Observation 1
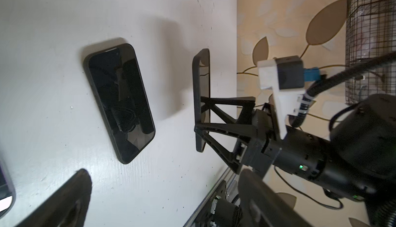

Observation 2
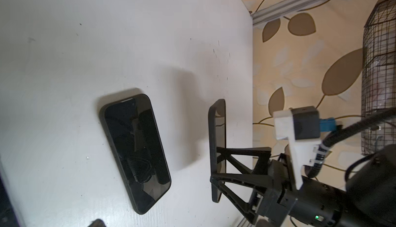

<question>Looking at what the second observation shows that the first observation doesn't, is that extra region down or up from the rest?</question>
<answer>up</answer>
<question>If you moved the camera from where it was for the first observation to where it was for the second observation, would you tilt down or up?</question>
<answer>up</answer>
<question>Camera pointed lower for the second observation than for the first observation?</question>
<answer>no</answer>
